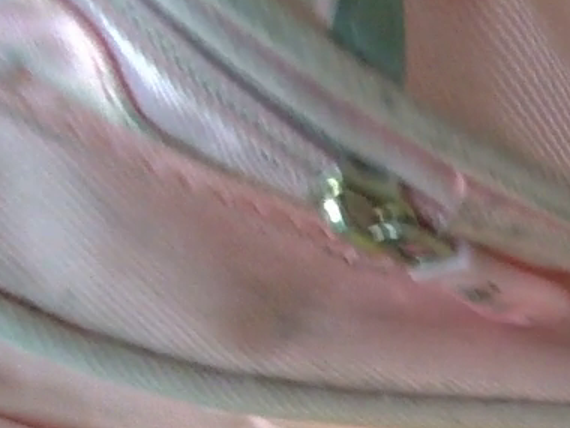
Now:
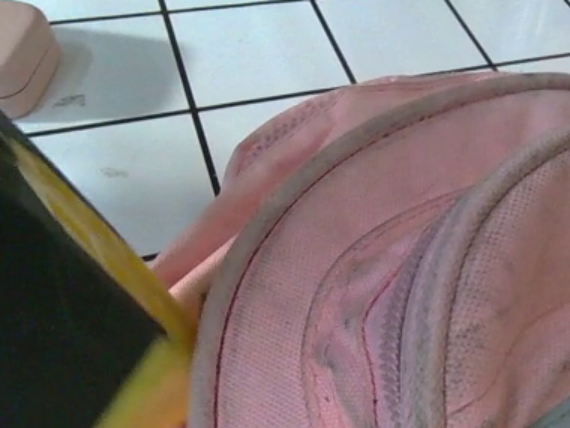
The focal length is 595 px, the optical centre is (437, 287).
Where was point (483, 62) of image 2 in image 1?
out of view
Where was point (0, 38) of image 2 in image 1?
out of view
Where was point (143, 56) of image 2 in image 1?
out of view
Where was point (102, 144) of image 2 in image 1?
out of view
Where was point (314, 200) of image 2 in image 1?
out of view
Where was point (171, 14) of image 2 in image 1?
out of view
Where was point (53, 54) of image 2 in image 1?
out of view
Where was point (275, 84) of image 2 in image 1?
out of view
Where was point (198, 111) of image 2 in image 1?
out of view
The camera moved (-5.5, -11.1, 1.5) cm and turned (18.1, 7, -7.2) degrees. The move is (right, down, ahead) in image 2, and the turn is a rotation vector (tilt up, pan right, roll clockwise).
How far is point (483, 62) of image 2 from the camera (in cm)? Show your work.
Match in image 1: out of view, so can't triangulate
Estimated depth: about 41.4 cm
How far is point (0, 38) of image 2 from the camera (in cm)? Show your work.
Match in image 1: out of view, so can't triangulate
Estimated depth: about 31.2 cm
